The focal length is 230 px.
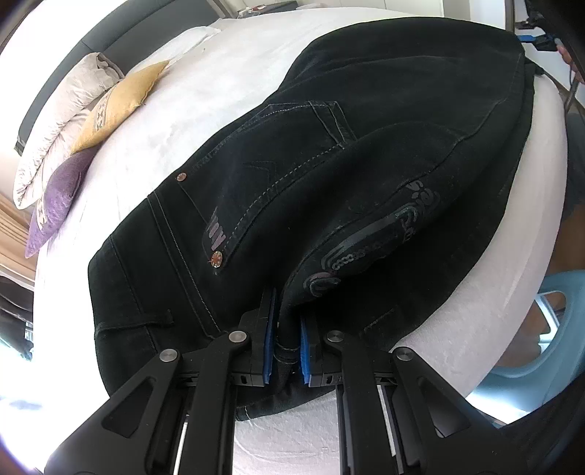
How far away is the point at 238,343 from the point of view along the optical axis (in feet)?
0.236

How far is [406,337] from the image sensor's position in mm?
110

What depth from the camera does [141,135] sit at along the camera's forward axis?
1.561 feet

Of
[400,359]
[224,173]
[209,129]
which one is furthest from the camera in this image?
[209,129]

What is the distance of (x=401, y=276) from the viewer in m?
0.114

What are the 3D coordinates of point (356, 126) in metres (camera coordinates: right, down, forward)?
(0.047, -0.076, 0.142)

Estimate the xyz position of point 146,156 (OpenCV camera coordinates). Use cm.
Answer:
(-30.8, -17.0, 40.0)

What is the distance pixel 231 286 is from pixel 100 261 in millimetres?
177

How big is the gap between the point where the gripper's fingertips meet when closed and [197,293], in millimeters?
61

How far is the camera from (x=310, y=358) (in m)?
0.068

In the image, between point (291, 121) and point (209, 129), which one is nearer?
point (291, 121)

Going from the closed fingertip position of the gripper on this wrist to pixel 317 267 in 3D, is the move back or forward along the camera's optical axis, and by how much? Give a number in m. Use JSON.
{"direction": "back", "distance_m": 0.041}

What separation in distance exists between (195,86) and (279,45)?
0.834 feet

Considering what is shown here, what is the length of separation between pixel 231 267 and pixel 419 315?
113 millimetres

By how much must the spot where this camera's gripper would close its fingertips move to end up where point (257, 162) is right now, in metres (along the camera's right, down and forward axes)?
(-0.021, -0.084, 0.020)

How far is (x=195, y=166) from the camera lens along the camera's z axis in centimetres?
18.6

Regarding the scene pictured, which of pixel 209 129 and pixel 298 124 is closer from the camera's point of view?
pixel 298 124

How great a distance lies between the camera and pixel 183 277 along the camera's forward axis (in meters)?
0.146

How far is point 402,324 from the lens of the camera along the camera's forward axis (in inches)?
4.23

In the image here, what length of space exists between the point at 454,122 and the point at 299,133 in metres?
0.121

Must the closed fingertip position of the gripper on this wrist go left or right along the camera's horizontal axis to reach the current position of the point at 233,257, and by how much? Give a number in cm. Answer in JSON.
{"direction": "left", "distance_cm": 3.2}

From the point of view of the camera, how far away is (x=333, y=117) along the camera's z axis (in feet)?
0.493

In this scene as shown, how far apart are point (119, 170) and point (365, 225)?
601mm

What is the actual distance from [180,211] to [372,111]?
0.557ft

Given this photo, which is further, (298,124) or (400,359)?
(298,124)

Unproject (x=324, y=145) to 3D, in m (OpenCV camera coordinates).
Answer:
(0.023, -0.059, 0.141)

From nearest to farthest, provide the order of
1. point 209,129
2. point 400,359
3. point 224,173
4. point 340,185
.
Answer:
point 400,359 → point 340,185 → point 224,173 → point 209,129
